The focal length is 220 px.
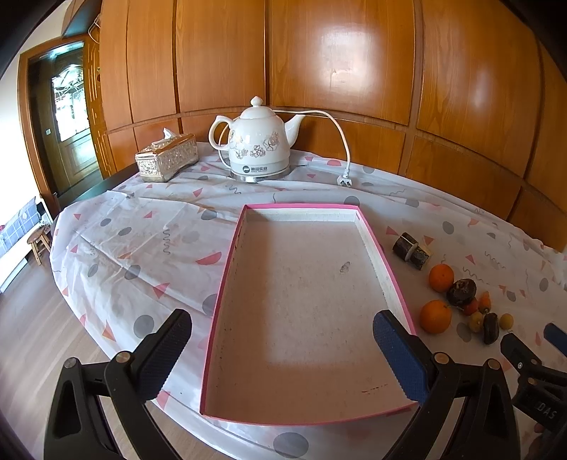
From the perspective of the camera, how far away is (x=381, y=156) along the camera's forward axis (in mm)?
490

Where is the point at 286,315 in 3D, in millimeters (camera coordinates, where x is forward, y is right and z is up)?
(227, 5, -74)

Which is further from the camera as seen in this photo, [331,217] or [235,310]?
[331,217]

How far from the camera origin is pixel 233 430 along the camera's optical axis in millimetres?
143

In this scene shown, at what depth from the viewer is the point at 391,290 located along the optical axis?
0.226 meters

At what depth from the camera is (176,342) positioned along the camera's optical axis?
86 millimetres

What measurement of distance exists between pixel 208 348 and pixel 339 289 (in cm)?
16.2

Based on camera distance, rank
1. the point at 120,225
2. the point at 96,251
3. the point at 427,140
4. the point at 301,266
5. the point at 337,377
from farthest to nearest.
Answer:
the point at 427,140 → the point at 120,225 → the point at 96,251 → the point at 301,266 → the point at 337,377

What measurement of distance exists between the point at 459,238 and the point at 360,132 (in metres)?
0.349

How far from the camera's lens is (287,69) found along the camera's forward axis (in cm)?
43.8

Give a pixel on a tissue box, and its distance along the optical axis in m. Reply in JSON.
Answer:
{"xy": [167, 162], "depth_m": 0.520}

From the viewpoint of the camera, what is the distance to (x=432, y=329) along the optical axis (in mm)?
192

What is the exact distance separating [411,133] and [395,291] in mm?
438

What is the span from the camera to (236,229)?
0.299m

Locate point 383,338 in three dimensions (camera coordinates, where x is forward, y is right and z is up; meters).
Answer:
(0.094, 0.051, -0.046)

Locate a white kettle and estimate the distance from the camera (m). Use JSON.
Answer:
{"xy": [258, 144], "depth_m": 0.440}

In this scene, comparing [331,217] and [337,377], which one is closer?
[337,377]

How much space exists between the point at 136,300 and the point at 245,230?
7.69 inches

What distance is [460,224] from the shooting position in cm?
35.8
